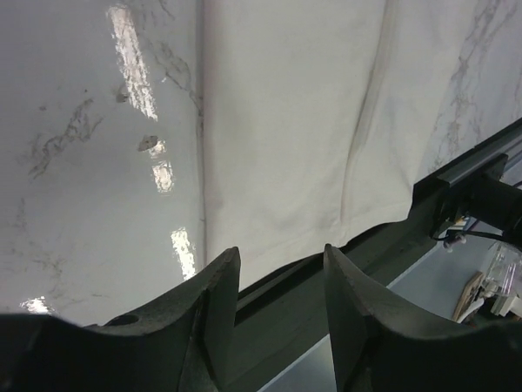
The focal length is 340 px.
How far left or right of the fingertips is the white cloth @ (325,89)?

1.2 in to the right

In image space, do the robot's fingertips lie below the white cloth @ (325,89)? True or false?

True

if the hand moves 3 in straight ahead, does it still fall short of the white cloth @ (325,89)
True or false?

True

